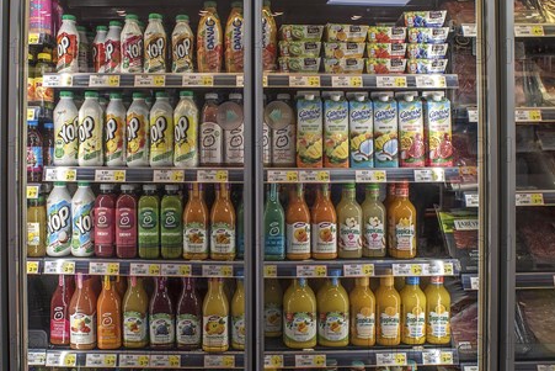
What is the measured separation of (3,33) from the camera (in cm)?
150

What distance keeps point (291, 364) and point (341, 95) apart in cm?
113

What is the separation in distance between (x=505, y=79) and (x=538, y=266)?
2.57ft

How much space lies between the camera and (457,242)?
1955mm

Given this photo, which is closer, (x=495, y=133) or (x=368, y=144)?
(x=495, y=133)

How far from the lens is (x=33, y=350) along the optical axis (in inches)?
67.2

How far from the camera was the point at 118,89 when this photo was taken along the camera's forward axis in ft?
6.45

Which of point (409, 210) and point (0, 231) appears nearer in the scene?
point (0, 231)

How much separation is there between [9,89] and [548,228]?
7.39 feet

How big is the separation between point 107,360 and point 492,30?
1.88m

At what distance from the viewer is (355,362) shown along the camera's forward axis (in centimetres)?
184

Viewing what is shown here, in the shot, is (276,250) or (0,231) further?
(276,250)

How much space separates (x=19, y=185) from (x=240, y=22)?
1089 mm

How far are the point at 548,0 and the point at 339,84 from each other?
1.05m

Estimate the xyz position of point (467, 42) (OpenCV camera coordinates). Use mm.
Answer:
(816, -619, 2017)

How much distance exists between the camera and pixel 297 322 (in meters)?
1.86

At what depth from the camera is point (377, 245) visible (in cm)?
194

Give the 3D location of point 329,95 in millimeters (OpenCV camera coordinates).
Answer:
(223, -393, 1989)

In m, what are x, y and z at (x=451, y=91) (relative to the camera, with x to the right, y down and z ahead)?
(0.76, -0.41, 2.04)

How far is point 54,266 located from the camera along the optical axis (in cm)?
170

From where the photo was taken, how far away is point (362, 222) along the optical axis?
1967mm
